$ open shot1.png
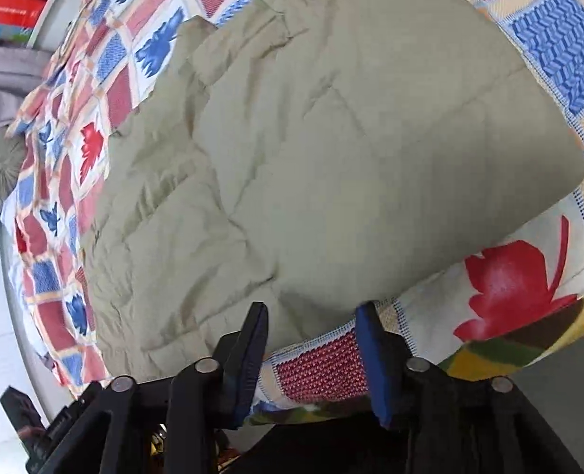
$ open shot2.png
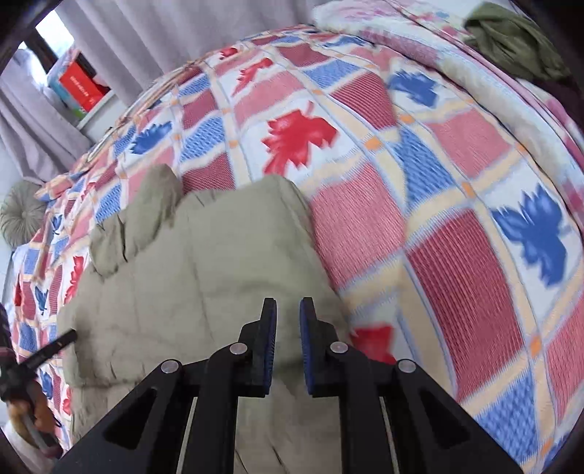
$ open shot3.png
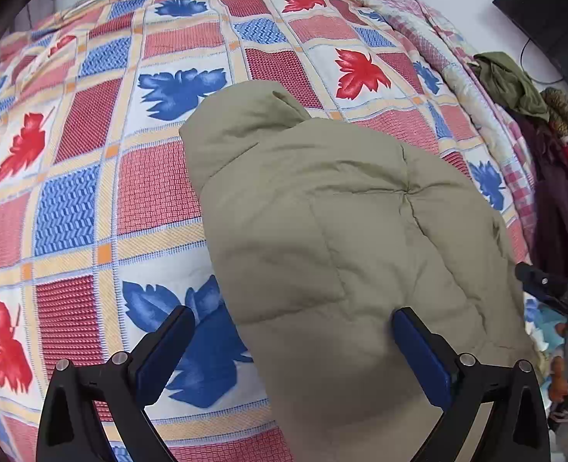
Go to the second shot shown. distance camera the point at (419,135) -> 20.4 cm
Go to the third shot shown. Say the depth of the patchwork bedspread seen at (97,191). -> 19.5 cm
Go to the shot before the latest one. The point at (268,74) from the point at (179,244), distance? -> 38.1 cm
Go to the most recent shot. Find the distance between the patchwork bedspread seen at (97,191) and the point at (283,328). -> 23.4 cm
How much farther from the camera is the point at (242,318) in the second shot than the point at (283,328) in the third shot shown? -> 5.0 cm
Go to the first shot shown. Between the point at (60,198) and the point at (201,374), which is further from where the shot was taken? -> the point at (60,198)
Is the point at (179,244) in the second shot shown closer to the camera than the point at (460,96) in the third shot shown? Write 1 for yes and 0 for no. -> 1
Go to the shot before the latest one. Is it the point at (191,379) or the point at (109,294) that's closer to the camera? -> the point at (191,379)
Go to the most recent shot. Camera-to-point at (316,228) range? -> 12.1 cm
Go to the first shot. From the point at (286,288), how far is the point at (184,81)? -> 20.1 cm
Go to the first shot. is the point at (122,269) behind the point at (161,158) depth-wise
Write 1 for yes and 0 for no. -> 1
